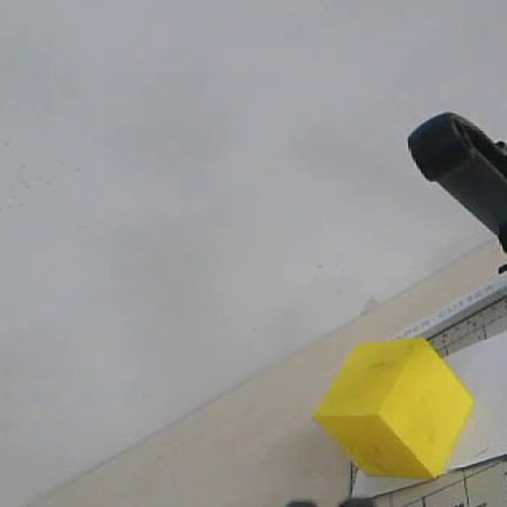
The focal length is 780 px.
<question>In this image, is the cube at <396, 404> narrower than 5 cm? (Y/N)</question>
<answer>N</answer>
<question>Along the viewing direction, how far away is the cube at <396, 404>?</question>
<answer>0.441 m</answer>
